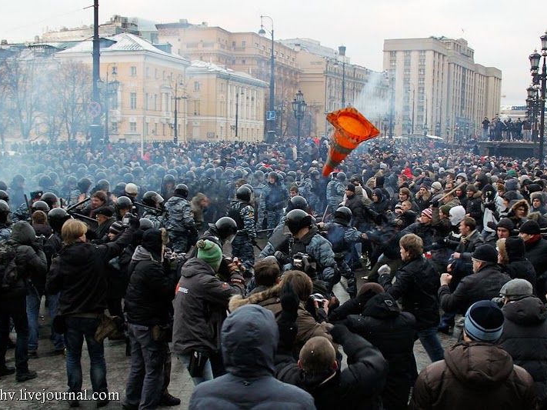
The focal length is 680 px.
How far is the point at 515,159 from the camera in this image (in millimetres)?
33459

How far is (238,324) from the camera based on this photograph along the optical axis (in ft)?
8.98

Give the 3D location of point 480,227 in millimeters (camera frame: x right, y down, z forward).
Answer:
(3637, 392, 12051)

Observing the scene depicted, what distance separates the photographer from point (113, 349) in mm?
7610

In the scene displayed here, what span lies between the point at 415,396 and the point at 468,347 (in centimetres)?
38

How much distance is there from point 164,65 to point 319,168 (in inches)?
1190

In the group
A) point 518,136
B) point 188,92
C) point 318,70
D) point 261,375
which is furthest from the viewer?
point 318,70

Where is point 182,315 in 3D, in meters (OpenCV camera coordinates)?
(-0.68, 0.83, 5.10)

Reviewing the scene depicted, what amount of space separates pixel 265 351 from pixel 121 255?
4534mm

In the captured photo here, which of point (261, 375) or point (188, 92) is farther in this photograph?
point (188, 92)

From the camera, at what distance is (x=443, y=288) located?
19.8 ft

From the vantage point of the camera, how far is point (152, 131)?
5186cm

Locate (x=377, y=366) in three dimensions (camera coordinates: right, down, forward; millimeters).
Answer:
(553, 860, 3639)

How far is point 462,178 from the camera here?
576 inches

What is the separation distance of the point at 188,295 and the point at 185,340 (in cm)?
33

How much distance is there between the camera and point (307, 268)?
17.9ft

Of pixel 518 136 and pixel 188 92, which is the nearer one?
pixel 518 136

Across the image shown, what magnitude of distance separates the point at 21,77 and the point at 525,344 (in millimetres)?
36036

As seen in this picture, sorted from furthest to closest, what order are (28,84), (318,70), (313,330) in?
(318,70)
(28,84)
(313,330)

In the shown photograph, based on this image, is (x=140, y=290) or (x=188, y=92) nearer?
(x=140, y=290)

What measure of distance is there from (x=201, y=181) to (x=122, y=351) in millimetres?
7152

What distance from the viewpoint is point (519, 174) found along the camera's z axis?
62.6 ft

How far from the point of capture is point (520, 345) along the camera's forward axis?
458 centimetres
